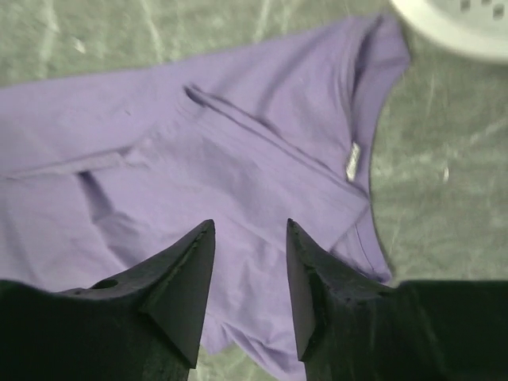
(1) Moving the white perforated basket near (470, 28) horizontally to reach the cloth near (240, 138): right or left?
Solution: left
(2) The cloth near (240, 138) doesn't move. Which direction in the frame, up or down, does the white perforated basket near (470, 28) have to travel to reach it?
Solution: down
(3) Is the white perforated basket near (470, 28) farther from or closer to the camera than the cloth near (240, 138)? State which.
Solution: closer
